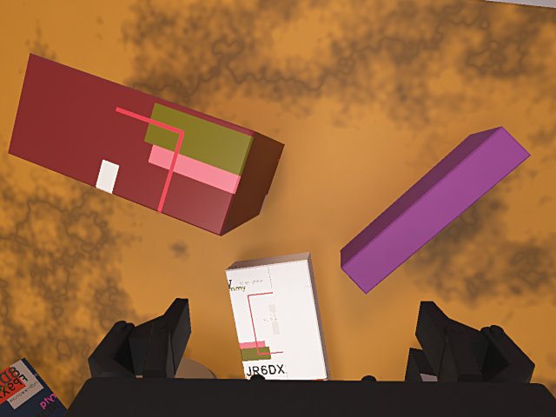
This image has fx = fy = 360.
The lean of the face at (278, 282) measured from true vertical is 90 deg.
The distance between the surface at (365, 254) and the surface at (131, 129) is 12 cm.
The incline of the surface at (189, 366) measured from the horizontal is 90 deg.
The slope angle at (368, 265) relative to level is 0 deg.
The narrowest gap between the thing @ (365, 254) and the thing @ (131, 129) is 5 cm.
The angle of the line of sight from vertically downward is 11 deg.
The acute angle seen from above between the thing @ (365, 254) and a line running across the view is 44 deg.
